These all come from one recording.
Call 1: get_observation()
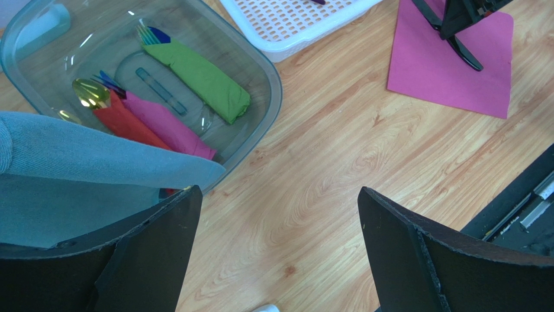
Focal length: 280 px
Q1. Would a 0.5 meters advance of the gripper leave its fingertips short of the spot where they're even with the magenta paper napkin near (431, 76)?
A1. no

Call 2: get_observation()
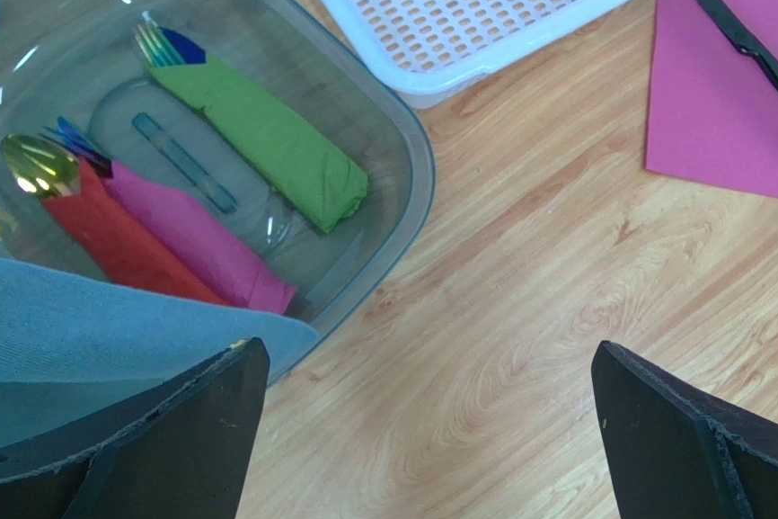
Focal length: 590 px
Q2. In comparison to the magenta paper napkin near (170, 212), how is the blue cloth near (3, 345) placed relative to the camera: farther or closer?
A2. closer

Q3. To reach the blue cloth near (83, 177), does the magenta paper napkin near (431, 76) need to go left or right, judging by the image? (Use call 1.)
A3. left

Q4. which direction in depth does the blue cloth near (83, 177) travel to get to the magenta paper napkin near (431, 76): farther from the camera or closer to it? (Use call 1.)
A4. farther

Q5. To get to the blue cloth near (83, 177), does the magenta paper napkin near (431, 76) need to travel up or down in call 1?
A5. down

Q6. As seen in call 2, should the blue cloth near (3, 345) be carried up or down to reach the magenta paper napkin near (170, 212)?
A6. up

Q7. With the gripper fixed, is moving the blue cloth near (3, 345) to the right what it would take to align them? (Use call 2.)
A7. yes

